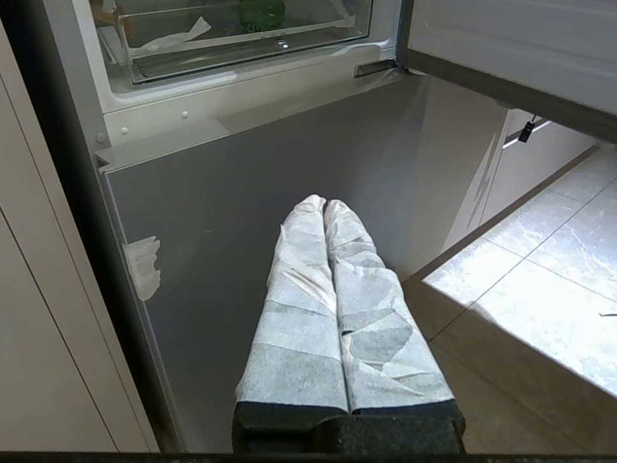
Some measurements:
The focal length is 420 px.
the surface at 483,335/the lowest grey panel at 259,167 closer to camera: lowest grey panel at 259,167
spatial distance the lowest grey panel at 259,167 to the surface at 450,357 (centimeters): 92.4
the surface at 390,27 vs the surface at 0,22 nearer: surface at 0,22
